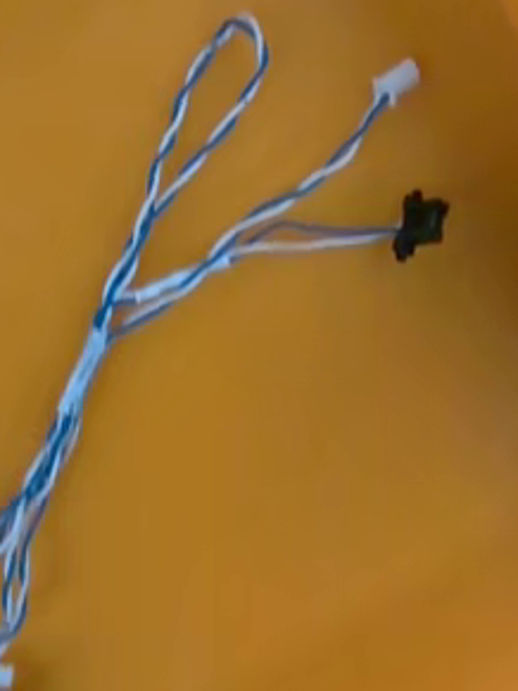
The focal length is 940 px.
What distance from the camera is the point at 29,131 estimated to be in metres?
0.18

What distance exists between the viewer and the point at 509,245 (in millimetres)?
208

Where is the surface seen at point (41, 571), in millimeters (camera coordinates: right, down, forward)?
(-49, 51, 208)

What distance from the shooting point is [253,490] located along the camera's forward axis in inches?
8.33

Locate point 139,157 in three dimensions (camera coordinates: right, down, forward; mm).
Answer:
(-24, -38, 189)

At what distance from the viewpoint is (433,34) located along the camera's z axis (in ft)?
0.64

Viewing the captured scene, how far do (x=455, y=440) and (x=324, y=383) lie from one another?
3.4 cm

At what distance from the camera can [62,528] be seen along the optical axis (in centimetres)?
20.6

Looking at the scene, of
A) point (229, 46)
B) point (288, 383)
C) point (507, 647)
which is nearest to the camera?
point (229, 46)

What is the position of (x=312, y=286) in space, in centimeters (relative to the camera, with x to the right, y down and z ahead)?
(1.1, -1.3, 20.2)

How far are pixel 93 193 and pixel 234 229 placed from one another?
29 mm

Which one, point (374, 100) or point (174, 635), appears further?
point (174, 635)

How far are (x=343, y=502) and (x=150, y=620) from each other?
5.2 cm

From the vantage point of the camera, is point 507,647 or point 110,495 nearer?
point 110,495

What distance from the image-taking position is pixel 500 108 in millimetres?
200

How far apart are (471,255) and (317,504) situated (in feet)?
0.21

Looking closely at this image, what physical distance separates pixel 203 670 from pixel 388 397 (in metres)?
0.08

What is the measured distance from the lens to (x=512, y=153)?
20.3 centimetres

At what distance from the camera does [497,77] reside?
7.81 inches

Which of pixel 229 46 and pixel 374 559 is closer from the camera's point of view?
pixel 229 46

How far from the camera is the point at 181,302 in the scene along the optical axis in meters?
0.20

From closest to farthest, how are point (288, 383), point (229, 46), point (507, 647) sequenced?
point (229, 46) → point (288, 383) → point (507, 647)
